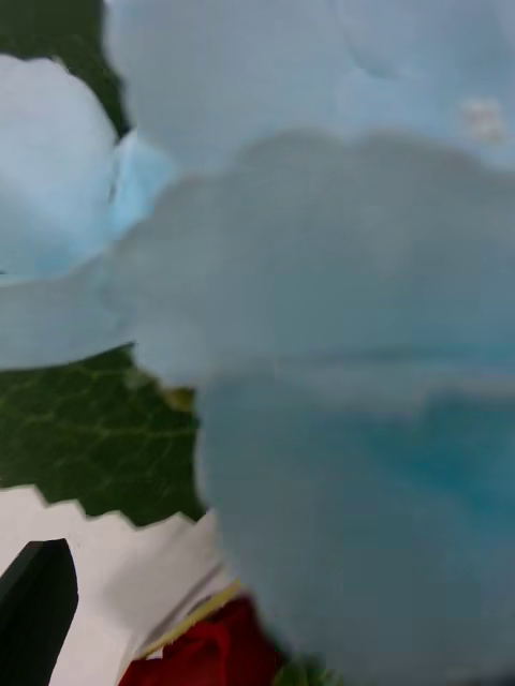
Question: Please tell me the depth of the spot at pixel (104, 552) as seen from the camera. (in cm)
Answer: It's 14.2 cm away.

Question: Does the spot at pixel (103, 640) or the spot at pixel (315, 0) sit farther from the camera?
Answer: I'd go with the spot at pixel (103, 640).

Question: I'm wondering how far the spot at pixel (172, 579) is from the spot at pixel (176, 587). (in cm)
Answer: 0.5 cm

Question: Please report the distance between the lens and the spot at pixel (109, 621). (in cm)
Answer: Roughly 16.2 cm from the viewpoint.

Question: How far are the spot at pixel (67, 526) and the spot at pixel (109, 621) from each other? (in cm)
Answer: That's roughly 5.6 cm.

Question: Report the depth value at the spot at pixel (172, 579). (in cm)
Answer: Somewhere near 15.2 cm.

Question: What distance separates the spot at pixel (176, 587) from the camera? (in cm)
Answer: About 15.5 cm.

